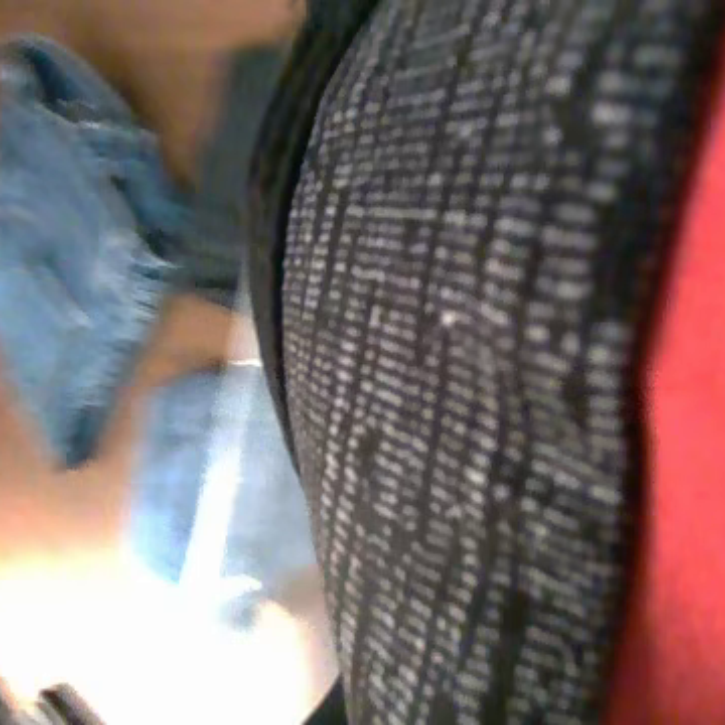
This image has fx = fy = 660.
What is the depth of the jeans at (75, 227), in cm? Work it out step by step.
True span ≈ 30.5 cm
Edge pixels: (40, 429), (101, 79)
Span in pixels = √((101 − 40)² + (429 − 79)²) = 355 px
Distance = focal length × true span / span in pixels = 660 × 30.5 / 355 = 56.7 cm
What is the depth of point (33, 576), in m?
0.648
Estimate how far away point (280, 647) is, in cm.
44.8
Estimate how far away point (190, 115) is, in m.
0.505
